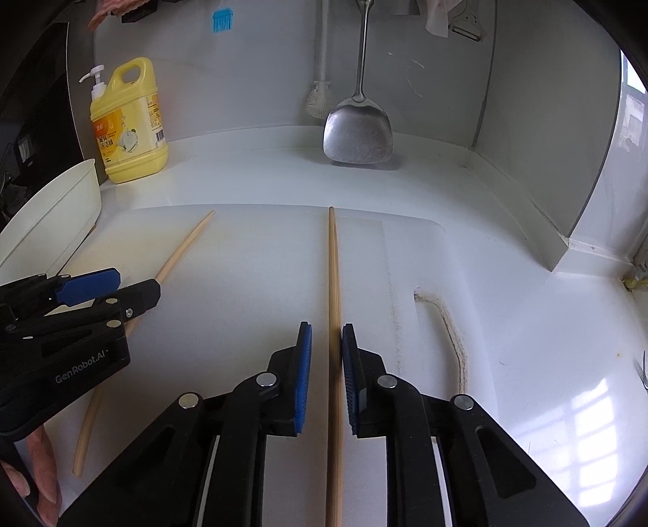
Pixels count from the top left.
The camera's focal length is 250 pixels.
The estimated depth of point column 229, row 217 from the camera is 20.6 cm.
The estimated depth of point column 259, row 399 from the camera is 6.7 cm.
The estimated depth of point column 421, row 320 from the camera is 14.6 cm.
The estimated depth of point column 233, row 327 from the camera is 13.4 cm.
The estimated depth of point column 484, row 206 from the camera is 27.8 cm.
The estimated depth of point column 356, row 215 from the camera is 21.3 cm.
